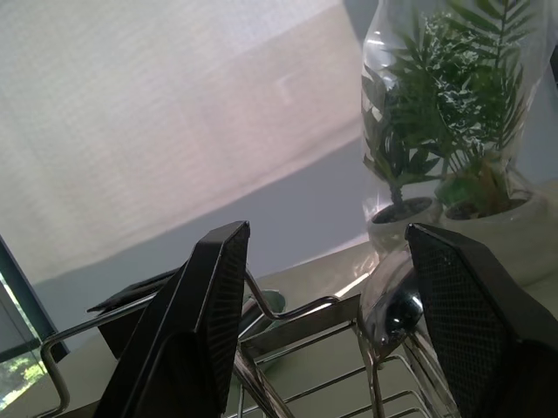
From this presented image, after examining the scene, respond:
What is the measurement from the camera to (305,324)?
163 mm

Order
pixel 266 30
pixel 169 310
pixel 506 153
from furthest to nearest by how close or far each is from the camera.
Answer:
1. pixel 266 30
2. pixel 506 153
3. pixel 169 310

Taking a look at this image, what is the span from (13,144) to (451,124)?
1035 mm

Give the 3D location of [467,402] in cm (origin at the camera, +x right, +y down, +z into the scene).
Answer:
(3.9, 4.0, 6.9)

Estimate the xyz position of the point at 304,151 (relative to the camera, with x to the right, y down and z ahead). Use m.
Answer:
(0.068, -0.139, 0.826)

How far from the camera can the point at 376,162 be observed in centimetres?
44.8

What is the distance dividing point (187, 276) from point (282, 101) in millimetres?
787

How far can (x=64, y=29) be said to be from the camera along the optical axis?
812mm

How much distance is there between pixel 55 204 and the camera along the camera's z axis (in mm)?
925

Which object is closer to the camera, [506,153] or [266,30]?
[506,153]

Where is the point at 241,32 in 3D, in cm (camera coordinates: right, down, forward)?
(-8.2, -40.8, 78.7)

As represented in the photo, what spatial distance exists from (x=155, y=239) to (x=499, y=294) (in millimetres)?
932

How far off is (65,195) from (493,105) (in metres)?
0.976

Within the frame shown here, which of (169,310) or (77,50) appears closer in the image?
(169,310)

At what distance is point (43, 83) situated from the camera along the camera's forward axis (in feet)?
2.773

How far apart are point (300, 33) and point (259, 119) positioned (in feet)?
0.701

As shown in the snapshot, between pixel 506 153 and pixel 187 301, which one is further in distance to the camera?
pixel 506 153

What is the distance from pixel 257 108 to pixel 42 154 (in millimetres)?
585

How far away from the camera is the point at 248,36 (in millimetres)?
788

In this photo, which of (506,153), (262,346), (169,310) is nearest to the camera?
(169,310)

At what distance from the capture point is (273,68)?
31.38 inches

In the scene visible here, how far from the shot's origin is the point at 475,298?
0.219 feet

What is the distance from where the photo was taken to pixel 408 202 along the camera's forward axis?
44.4cm
